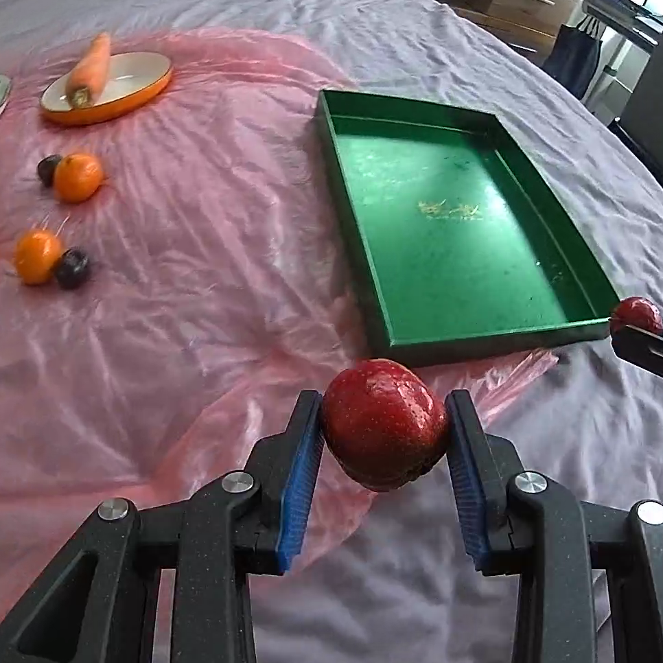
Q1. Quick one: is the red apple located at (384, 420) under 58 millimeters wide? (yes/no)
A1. Yes

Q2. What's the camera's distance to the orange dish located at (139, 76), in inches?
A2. 16.0 inches

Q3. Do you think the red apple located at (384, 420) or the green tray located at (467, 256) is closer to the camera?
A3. The red apple

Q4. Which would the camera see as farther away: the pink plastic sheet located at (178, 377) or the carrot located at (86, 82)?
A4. The carrot

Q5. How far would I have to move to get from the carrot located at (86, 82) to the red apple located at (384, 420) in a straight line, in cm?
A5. 47.0 centimeters

